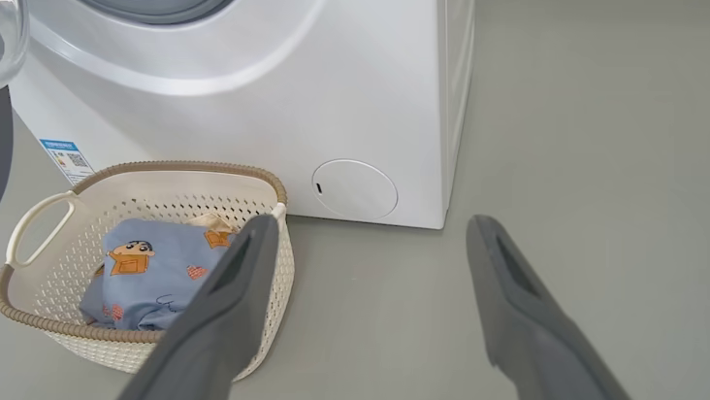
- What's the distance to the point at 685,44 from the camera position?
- It's 0.806 m away.
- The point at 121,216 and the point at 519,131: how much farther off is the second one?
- Close to 0.105 m.
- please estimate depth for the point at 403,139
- The depth is 0.493 m.
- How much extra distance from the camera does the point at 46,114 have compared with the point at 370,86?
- About 0.159 m further away.
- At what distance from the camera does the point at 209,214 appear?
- I'd estimate 0.602 m.
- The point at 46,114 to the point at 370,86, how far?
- approx 0.448 m
